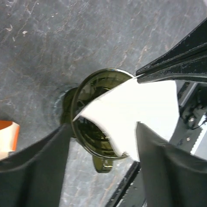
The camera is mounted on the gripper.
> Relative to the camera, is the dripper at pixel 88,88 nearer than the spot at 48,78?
yes
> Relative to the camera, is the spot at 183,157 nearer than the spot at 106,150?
yes
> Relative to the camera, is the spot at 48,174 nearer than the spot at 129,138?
yes
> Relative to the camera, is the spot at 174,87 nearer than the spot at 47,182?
no
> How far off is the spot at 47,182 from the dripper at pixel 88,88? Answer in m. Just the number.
0.132
